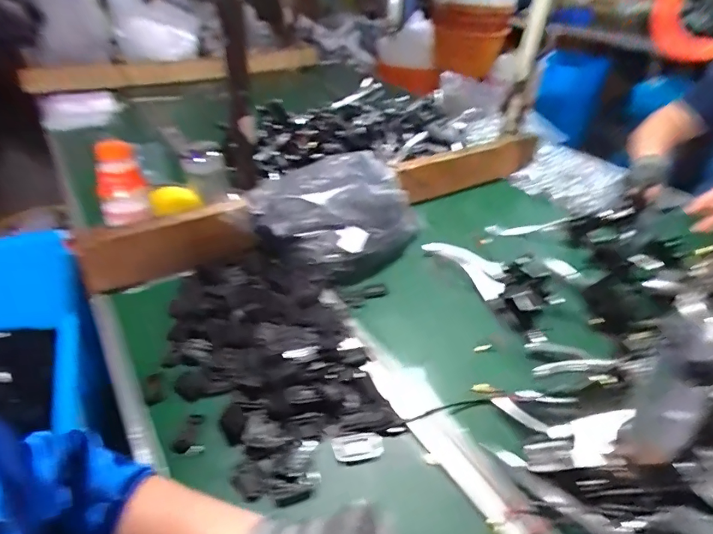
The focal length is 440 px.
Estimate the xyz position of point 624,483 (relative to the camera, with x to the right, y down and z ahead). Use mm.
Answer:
(257, 207, 421)

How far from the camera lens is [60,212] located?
6.561ft

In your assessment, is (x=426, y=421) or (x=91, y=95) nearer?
(x=426, y=421)

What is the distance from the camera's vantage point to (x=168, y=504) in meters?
0.300

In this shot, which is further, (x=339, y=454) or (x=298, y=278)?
(x=298, y=278)

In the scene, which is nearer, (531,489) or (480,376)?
(531,489)

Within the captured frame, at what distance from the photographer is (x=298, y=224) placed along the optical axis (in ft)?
2.231

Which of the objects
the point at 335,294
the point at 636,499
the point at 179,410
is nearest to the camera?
the point at 636,499

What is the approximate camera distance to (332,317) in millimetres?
613

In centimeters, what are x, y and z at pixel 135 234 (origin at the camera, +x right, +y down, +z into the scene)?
(-32.6, -4.9, 64.7)

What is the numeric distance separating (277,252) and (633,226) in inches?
25.32

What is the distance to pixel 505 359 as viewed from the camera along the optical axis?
59.2cm

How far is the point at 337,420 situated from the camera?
49.3 centimetres

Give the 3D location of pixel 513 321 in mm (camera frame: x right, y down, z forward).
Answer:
(227, 79, 634)

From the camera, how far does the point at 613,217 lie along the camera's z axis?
0.772 m

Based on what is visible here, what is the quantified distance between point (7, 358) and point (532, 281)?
0.850m

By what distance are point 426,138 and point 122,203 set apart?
0.670m

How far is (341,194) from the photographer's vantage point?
724 mm

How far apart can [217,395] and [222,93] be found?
1340mm

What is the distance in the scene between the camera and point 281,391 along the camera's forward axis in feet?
1.676

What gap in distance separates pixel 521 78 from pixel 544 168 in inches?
8.46

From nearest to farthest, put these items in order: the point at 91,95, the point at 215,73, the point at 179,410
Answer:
the point at 179,410 < the point at 91,95 < the point at 215,73

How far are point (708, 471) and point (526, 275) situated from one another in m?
0.338
